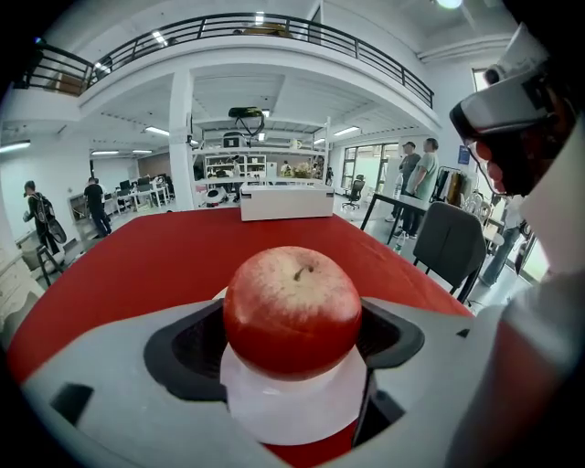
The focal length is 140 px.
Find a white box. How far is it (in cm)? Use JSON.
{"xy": [260, 202], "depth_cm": 32.3}
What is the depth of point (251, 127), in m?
1.767
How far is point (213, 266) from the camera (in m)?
0.181
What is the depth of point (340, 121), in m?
3.465
